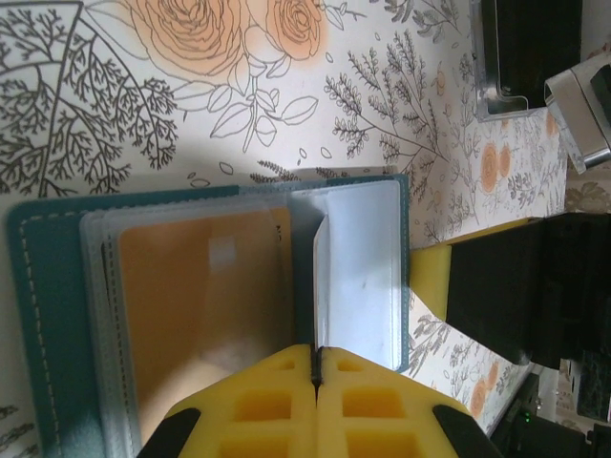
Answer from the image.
Comparing point (261, 415) with point (432, 52), the nearer to the camera is point (261, 415).
Of point (217, 130) and point (554, 72), the shallower in depth is point (217, 130).
Ranking point (560, 207) and point (10, 156) by depth, the farther comes out as point (560, 207).
